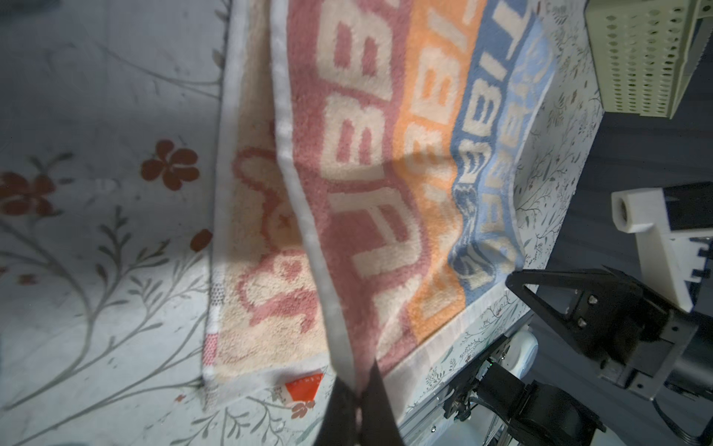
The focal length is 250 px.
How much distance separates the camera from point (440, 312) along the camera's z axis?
0.166 meters

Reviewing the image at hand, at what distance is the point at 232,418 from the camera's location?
0.464 ft

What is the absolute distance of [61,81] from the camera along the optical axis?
2.73 inches

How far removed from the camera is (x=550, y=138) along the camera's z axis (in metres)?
0.323

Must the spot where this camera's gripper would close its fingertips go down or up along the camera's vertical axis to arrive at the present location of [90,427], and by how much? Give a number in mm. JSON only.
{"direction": "down", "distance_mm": 25}

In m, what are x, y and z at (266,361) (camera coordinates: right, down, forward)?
(-0.052, 0.073, 0.142)

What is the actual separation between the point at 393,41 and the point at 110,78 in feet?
0.366

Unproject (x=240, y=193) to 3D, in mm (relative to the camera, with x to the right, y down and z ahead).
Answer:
(-50, -12, 107)

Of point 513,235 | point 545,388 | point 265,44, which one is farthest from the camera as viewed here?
point 545,388

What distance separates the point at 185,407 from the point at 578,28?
459 mm

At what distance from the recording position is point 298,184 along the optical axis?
11.2 centimetres

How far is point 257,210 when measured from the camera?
0.113m

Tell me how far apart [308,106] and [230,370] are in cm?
12.9

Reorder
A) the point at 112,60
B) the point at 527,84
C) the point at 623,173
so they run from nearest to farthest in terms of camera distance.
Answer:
the point at 112,60 < the point at 527,84 < the point at 623,173

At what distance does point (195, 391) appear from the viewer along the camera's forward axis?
123mm

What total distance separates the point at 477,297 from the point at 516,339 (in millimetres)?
465

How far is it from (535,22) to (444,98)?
0.115 meters

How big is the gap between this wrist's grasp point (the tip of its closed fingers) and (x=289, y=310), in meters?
0.059

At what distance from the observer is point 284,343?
145 mm

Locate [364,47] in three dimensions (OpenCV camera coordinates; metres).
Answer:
(0.004, -0.075, 0.115)

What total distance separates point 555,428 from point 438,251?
0.365 m

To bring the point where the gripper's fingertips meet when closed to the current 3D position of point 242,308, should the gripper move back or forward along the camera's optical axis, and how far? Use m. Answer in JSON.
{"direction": "forward", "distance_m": 0.028}

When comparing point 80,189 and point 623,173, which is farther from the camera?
point 623,173

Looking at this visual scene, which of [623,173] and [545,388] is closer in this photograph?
[545,388]

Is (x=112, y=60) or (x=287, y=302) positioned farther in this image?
(x=287, y=302)

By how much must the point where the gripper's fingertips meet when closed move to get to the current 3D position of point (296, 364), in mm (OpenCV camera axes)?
(-37, 31, 61)

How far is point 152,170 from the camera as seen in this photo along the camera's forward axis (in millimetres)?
87
